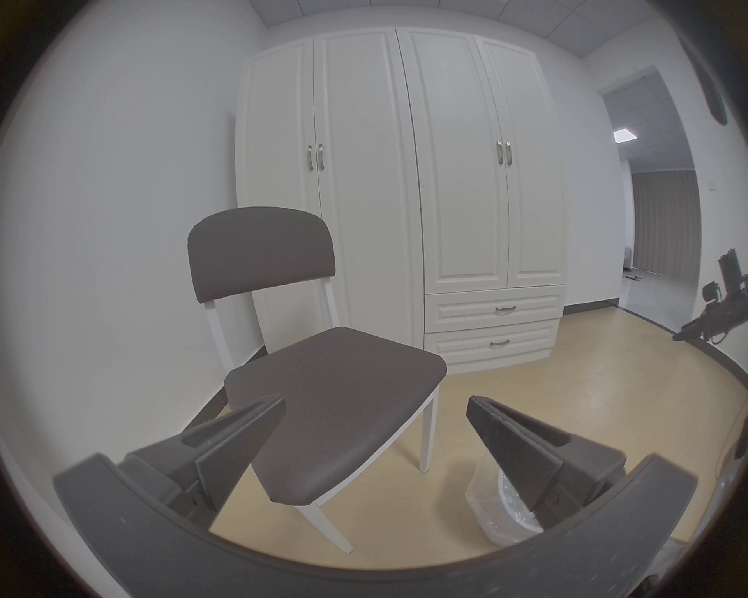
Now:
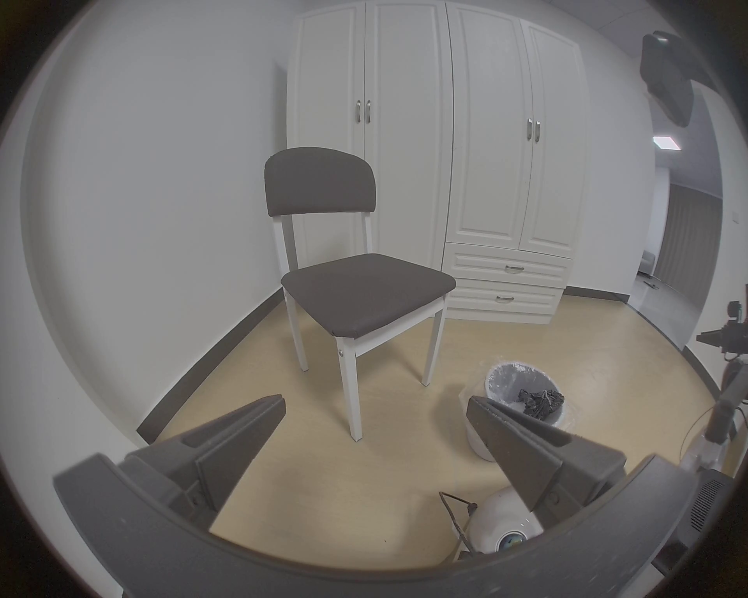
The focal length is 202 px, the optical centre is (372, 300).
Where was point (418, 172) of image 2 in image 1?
[384, 219]
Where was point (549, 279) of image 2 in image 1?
[543, 311]
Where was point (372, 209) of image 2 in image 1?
[331, 273]
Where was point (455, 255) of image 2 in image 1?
[438, 308]
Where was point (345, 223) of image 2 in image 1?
[308, 286]
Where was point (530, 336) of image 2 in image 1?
[534, 377]
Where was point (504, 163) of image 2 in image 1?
[478, 195]
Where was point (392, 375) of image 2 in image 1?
[382, 464]
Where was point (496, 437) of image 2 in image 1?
on the gripper
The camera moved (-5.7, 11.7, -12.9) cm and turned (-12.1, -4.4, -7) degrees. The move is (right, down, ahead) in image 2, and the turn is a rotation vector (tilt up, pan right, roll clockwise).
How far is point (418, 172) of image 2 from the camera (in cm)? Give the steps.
Match in image 1: (384, 219)
Lens distortion: too large to triangulate
Depth ≈ 80.5 cm
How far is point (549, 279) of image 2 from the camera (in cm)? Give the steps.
Match in image 1: (543, 311)
Lens distortion: too large to triangulate
Depth ≈ 90.5 cm
